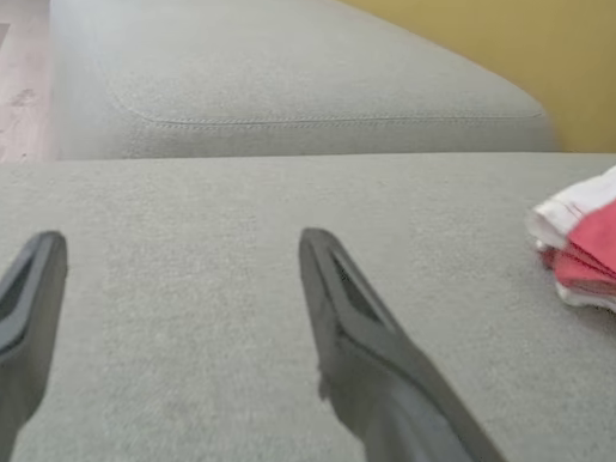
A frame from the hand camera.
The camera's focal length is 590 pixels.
Need depth of the surface at x=61, y=165 from the camera. 14.1 inches
Tell me how far into the scene the surface at x=599, y=206 sits, measured from the camera. 11.7 inches
From the camera, how far is the surface at x=493, y=399? 9.3 inches
If you measured straight from the surface at x=493, y=399 to the surface at x=81, y=8 with a ruler, what would you get? 37.1 inches
Tell me how far into the scene the surface at x=187, y=427 sits, measured from the camera. 7.7 inches
Estimate the distance between the camera and the surface at x=81, y=8. 36.9 inches
Distance from the surface at x=187, y=427 to the surface at x=61, y=165? 9.0 inches
Work out how far the surface at x=115, y=283 is from the surface at x=18, y=372. 7.2 inches
